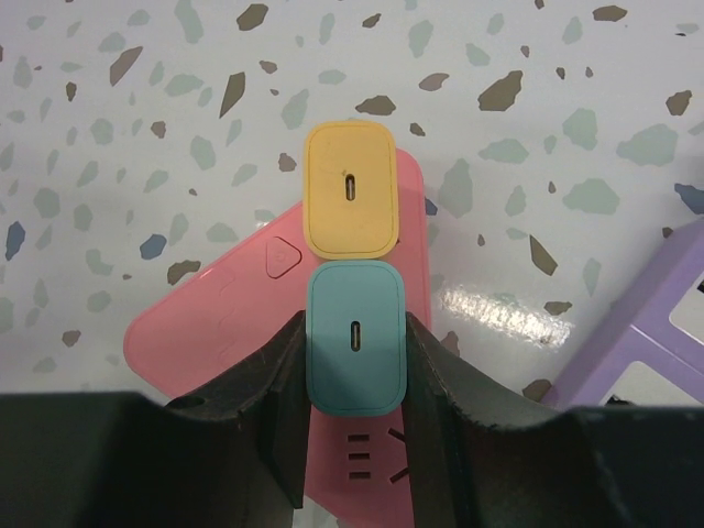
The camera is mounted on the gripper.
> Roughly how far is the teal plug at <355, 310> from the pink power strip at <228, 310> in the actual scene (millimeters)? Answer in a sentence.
I'd say 61 millimetres.
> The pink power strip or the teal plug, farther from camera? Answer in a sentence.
The pink power strip sits farther back.
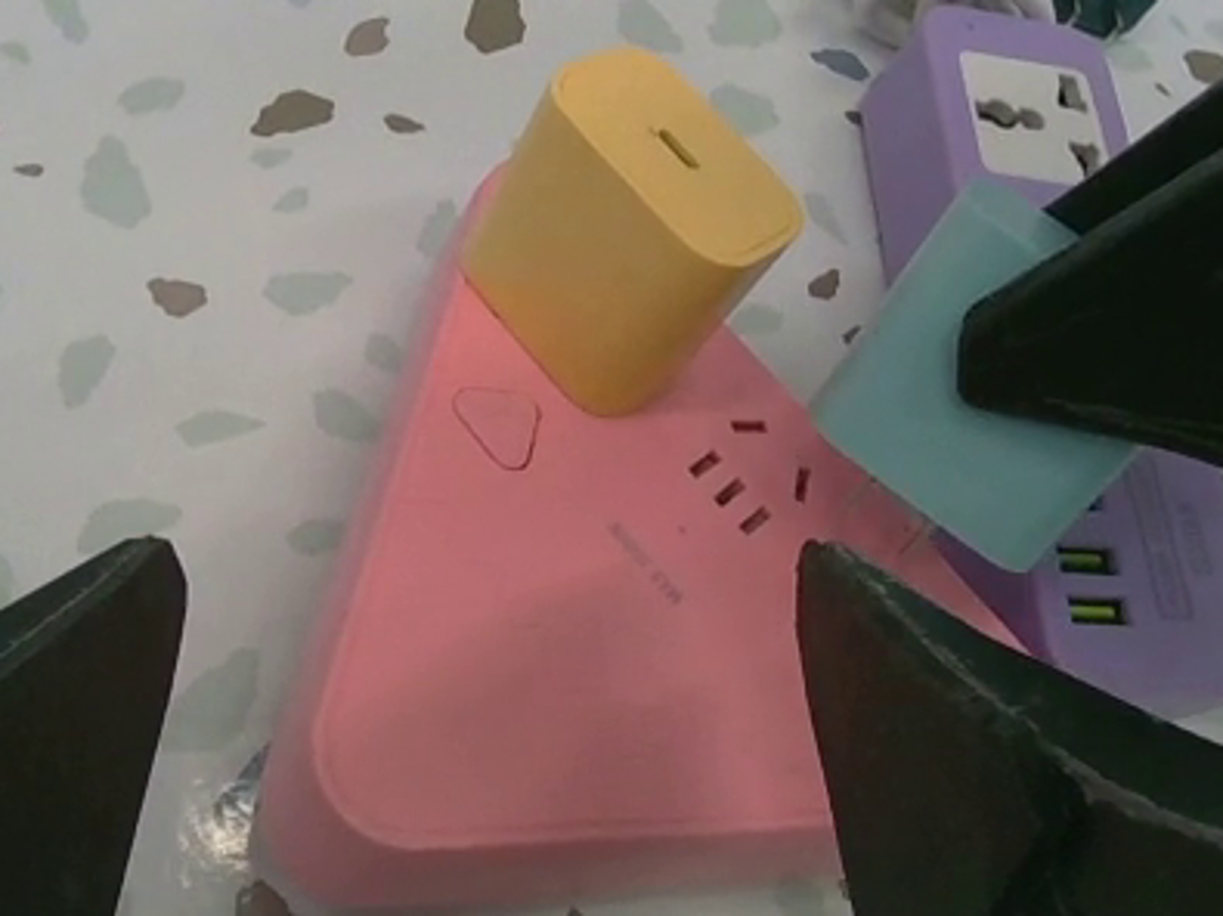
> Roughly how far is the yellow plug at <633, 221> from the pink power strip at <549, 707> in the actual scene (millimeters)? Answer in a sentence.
I'd say 70 millimetres.
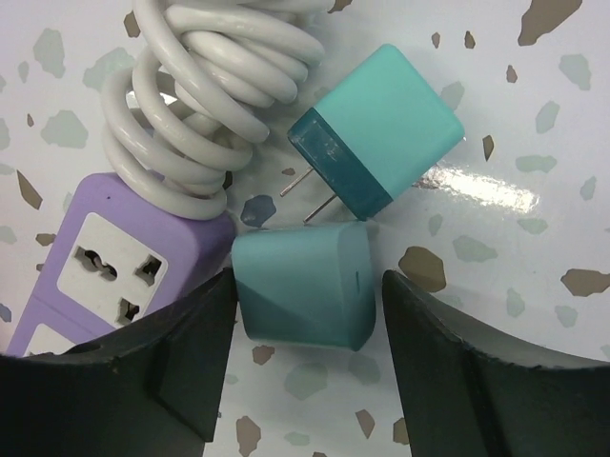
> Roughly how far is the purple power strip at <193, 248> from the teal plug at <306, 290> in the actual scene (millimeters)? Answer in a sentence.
I'd say 40 millimetres.
